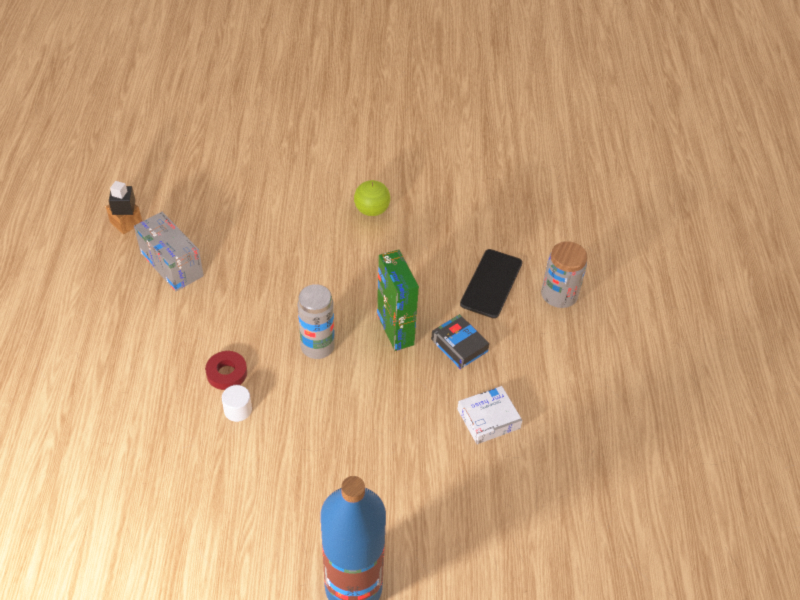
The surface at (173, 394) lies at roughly 1.68 meters from the camera.
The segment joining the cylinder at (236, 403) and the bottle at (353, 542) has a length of 0.44 meters.
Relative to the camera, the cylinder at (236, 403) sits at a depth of 1.62 meters.
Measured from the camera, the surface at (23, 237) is 1.90 meters away.
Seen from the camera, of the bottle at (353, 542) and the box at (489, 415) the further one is the box.
